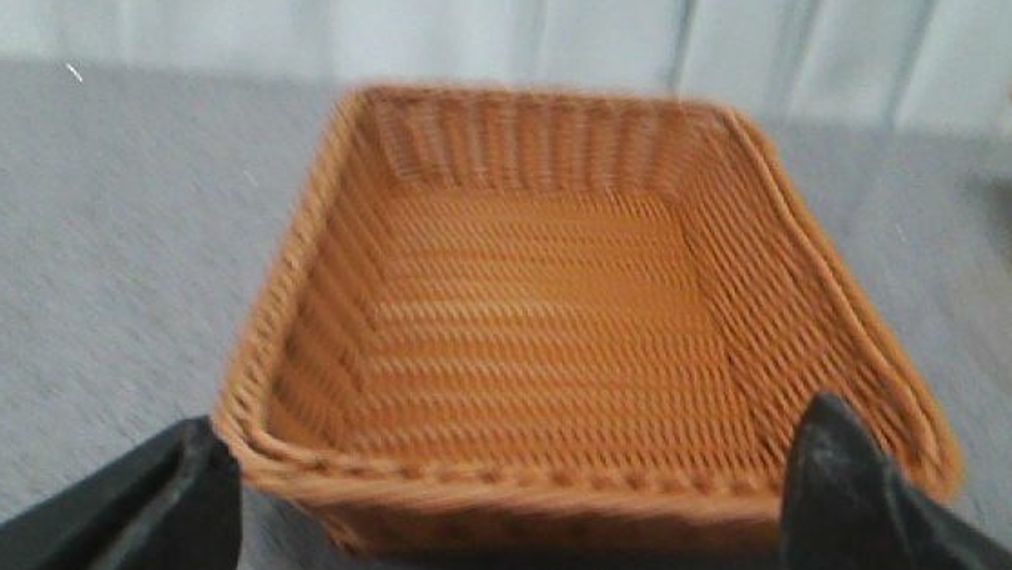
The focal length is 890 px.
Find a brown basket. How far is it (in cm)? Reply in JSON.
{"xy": [552, 320], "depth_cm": 43.2}
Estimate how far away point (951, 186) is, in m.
0.646
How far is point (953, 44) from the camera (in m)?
0.705
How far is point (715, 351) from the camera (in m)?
0.424
